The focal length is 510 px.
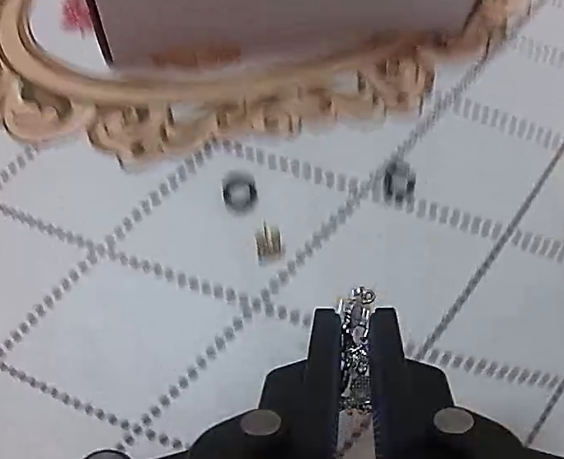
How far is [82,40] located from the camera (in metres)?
0.219

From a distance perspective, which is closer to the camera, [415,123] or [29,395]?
[29,395]

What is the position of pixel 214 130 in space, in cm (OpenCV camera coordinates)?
(-2.8, -4.0, 20.5)

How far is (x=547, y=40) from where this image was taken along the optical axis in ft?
0.781

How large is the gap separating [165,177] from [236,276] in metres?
0.049

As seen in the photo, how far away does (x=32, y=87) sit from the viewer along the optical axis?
20.8cm

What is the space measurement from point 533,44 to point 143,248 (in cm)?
22.1

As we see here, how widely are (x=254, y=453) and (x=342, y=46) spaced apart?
19.8 cm

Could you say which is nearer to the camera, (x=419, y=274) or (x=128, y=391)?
(x=128, y=391)

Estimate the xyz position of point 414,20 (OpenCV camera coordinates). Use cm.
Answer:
(6.1, -9.9, 21.9)

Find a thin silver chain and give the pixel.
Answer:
(359,357)

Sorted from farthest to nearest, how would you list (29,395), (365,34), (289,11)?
1. (365,34)
2. (289,11)
3. (29,395)

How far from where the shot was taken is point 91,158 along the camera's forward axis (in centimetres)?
19.8

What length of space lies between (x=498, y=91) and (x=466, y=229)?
7.8 centimetres

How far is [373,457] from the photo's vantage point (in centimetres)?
16.3

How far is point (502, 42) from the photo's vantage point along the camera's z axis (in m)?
0.234

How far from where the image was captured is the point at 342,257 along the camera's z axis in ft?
0.619

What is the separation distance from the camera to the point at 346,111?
0.212m
